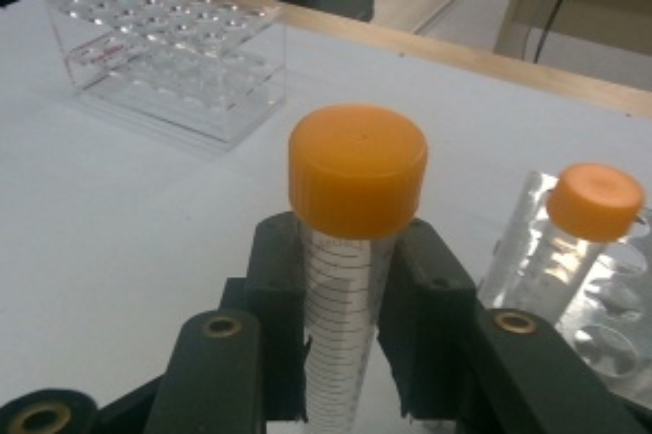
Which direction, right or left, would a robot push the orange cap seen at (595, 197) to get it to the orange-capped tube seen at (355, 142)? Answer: Left.
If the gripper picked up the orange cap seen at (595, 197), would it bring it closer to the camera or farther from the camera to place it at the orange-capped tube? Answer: Closer.
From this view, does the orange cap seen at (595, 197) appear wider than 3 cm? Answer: No.
